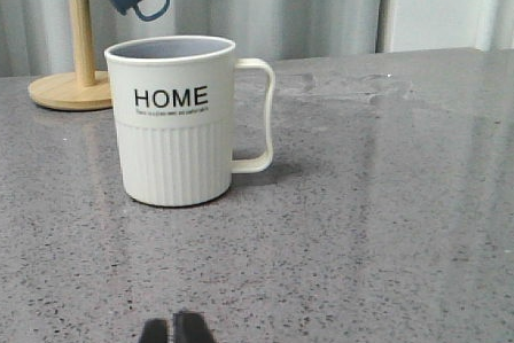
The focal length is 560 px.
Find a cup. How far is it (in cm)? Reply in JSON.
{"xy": [173, 121], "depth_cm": 32.8}
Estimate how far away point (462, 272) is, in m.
0.28
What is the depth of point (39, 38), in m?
0.74
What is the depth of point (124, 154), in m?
0.36
